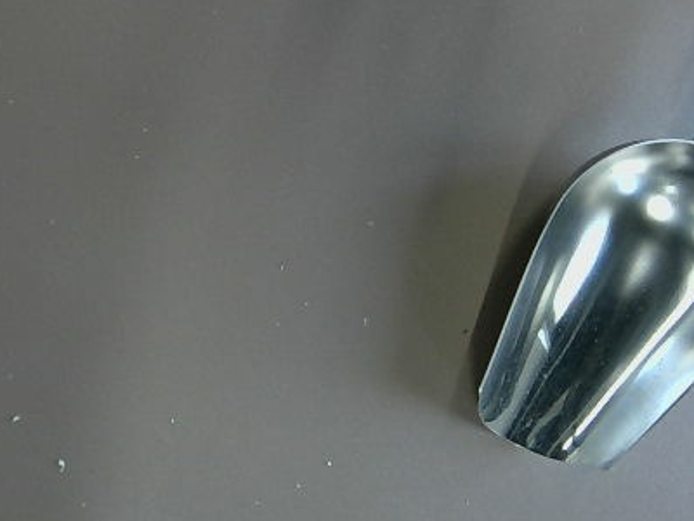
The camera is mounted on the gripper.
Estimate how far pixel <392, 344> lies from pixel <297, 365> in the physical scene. 43 millimetres
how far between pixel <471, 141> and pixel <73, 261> 181 millimetres
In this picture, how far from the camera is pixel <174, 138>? 336 millimetres
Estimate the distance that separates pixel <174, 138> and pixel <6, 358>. 116 millimetres
